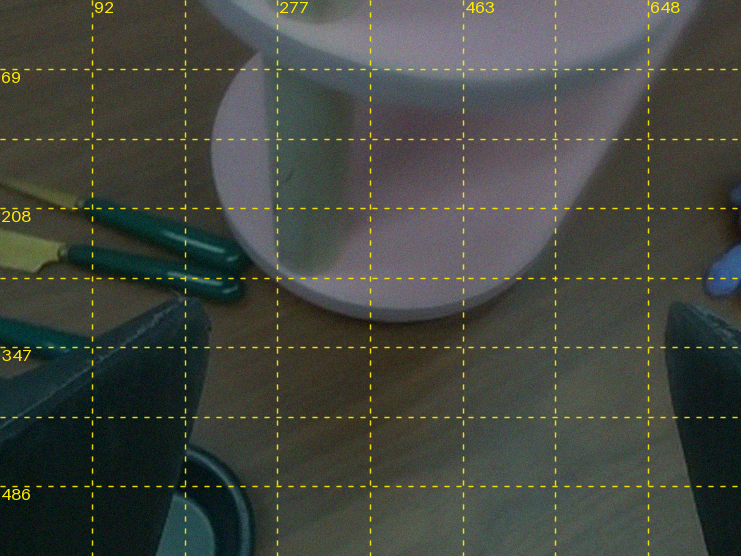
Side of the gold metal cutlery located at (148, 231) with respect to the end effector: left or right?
For the gold metal cutlery located at (148, 231), it's left.
